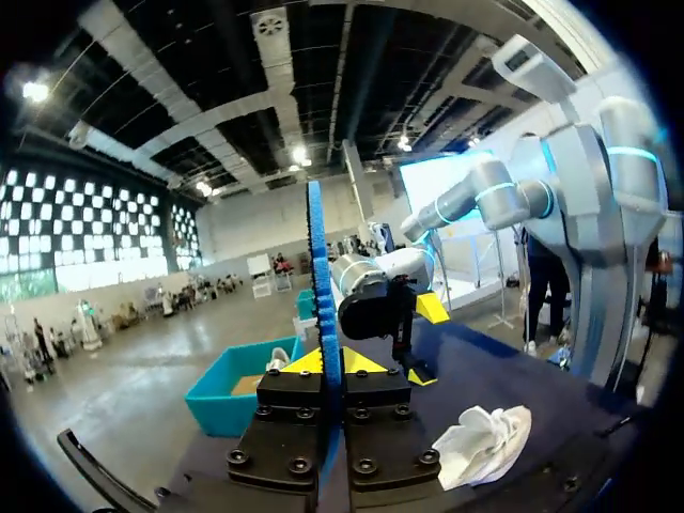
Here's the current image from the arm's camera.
camera to the spot at <500, 313> distance pls
(A) 1.10 m
(B) 2.16 m
B
How far is it from the spot at <173, 288> over to the spot at <300, 389>?
(A) 17.06 m
(B) 12.01 m
(C) 8.45 m
(D) 24.25 m
C
ok so the spot at <212, 339> and the spot at <350, 109>, which one is further away from the camera in this shot
(A) the spot at <350, 109>
(B) the spot at <212, 339>
A
does the spot at <217, 426> sit further than 0.3 m away from the lens
(A) Yes
(B) No
A
Need depth of the spot at <300, 389> from the camera.
(A) 0.15 m
(B) 0.07 m
B
What's the distance from my viewpoint to the spot at <149, 238>?
(A) 9.76 m
(B) 5.65 m
B
Length of the straight line joining the spot at <350, 109> and the spot at <149, 238>?
(A) 7.56 m
(B) 16.03 m
A
Depth reading at the spot at <173, 288>?
(A) 1.42 m
(B) 2.97 m
(C) 6.25 m
C
